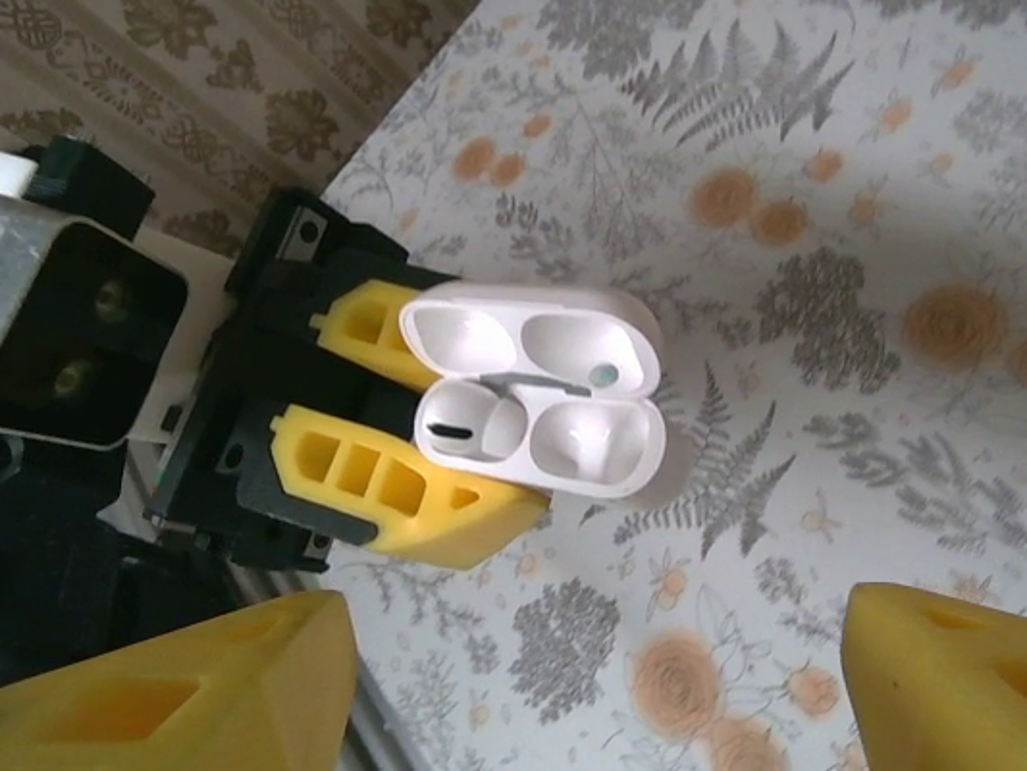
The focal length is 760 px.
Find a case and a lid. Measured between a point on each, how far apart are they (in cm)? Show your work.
Case: at (538, 401), depth ≈ 15.6 cm
Lid: at (590, 340), depth ≈ 14.3 cm
Offset across the image ≈ 1.7 cm
Depth offset = 15.6 - 14.3 = 1.3 cm
Total distance = √(offset across the image² + depth offset²) = √(1.7² + 1.3²) = 2.1 cm
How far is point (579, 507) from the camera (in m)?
0.38
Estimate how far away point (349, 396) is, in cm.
20.8
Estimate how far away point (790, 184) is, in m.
0.40
